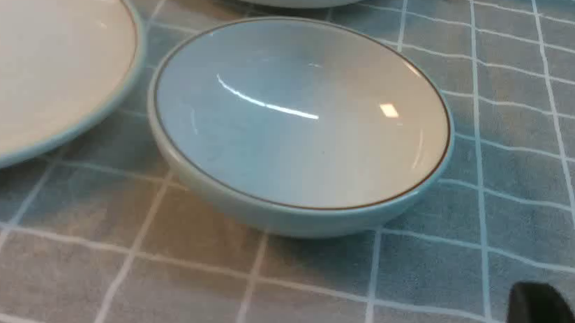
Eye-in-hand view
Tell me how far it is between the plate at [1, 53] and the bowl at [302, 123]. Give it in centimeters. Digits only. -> 14.7
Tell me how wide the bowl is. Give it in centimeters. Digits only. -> 12.7
